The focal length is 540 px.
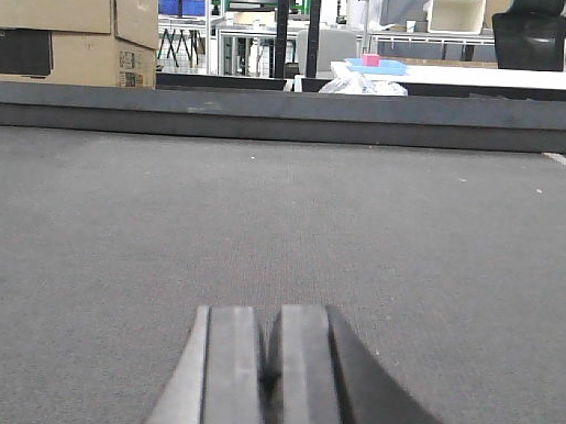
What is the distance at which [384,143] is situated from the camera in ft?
3.009

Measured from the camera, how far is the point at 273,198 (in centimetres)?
65.1

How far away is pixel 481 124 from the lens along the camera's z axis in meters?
0.901

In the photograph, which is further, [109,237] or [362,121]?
[362,121]

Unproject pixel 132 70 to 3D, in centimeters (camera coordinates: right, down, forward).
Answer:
(-27.7, -26.0, 98.6)

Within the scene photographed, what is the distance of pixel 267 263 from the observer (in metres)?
0.490

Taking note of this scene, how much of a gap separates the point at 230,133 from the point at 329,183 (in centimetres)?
27.7

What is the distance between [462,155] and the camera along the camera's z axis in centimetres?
87.2

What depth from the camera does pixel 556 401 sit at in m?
0.347

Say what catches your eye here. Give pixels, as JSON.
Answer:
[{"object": "white table", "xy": [442, 75]}]

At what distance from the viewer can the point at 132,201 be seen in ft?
2.044

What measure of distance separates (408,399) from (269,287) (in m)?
0.366

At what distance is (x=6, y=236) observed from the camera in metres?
0.522

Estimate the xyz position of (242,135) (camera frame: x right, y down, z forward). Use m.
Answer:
(-0.069, -0.131, 0.920)

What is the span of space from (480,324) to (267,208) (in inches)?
10.78

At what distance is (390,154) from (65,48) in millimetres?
567

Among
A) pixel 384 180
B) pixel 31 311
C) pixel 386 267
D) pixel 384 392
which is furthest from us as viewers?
pixel 384 180

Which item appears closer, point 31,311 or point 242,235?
point 31,311
